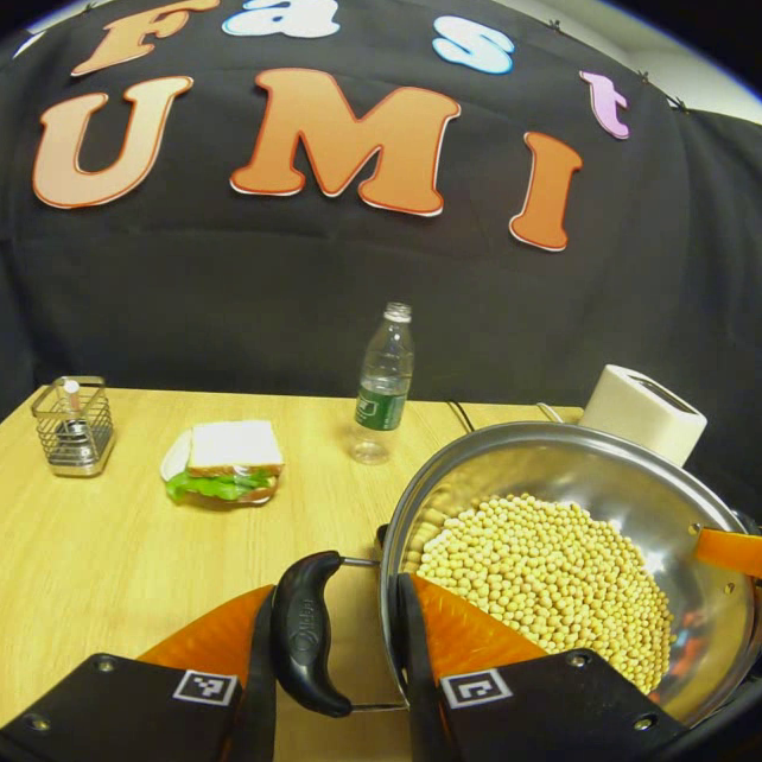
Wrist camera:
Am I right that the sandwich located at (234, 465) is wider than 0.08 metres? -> yes
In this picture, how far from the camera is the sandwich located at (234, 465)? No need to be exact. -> I'd say 15 inches.
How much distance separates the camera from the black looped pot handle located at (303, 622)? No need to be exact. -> It's about 4 inches away.
